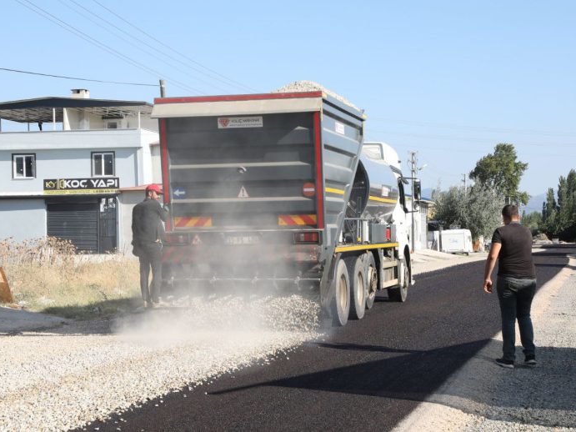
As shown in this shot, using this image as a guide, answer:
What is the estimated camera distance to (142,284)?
11925 millimetres

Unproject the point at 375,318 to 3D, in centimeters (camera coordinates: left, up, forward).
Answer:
(-153, -180, 1357)

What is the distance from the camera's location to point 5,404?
673 cm

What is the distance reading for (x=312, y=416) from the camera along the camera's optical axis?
6.35 m

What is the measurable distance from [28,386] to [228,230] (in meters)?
4.58

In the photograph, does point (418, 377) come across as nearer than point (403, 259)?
Yes

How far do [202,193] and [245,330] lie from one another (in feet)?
7.01

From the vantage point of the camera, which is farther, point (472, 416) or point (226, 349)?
point (226, 349)

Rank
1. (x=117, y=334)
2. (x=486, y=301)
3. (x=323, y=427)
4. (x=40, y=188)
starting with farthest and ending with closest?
(x=40, y=188), (x=486, y=301), (x=117, y=334), (x=323, y=427)

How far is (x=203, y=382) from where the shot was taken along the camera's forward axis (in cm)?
771

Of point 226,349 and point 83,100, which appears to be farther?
point 83,100

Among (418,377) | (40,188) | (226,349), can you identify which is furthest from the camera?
(40,188)

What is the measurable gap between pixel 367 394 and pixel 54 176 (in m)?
43.5

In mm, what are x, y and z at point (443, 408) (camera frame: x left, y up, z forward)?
(-1329, -1646, 6650)

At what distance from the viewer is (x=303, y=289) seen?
11.1m

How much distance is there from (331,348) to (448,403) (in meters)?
3.27

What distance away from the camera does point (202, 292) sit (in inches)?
453

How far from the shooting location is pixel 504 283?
29.7 ft

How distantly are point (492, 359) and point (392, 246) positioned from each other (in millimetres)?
6777

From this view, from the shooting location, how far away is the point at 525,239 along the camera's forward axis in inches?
360

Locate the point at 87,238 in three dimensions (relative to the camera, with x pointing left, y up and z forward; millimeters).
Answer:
(12203, -1393, 47319)

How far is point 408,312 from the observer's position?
14794 millimetres

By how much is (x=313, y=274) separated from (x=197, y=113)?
290 centimetres
